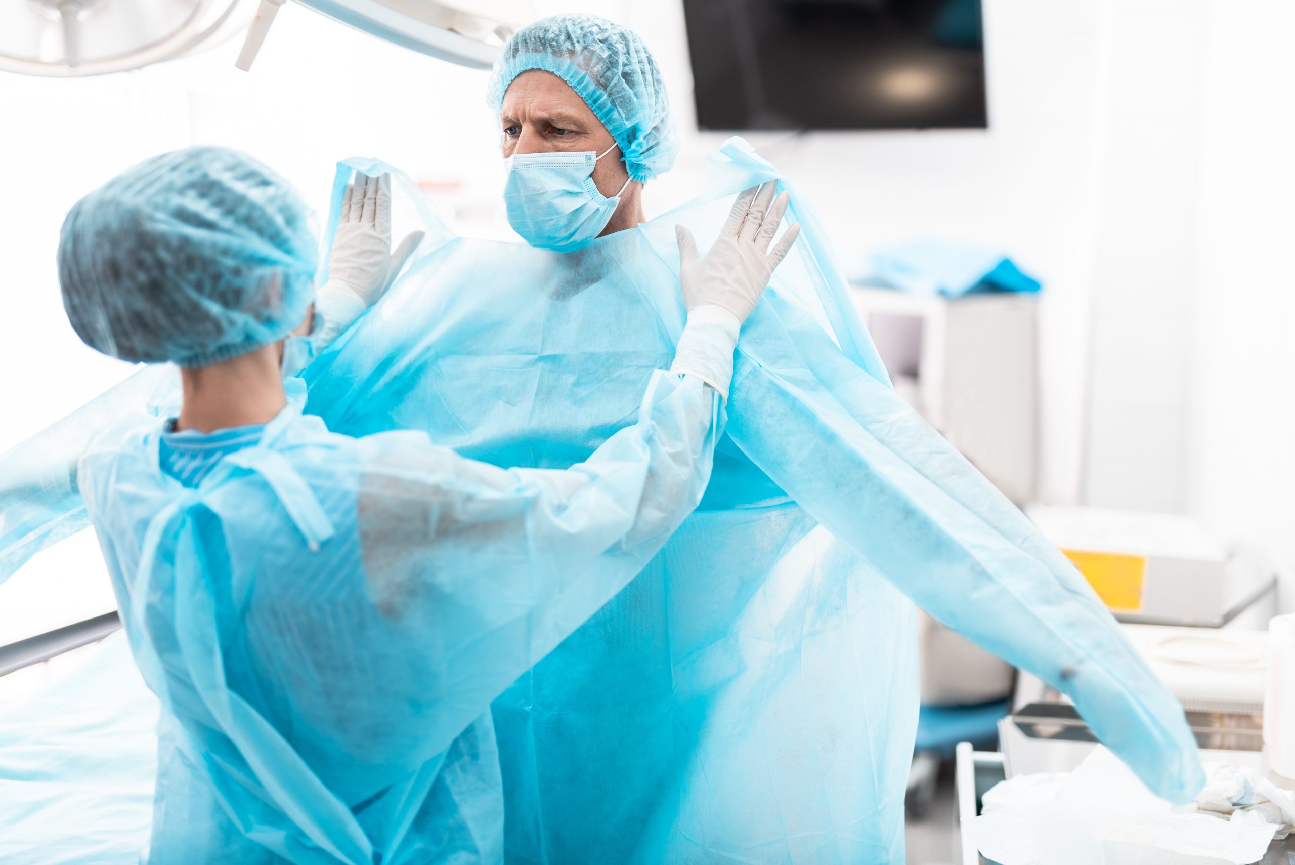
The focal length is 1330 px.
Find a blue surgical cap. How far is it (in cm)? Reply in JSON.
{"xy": [188, 259], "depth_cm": 116.6}
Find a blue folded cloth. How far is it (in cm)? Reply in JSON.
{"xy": [947, 268], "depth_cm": 274.1}
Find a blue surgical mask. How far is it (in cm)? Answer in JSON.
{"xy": [557, 198], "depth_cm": 153.6}
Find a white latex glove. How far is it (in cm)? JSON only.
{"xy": [360, 255], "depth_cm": 167.7}
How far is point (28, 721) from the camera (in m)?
1.628
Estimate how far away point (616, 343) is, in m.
1.542
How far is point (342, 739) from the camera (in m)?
1.219
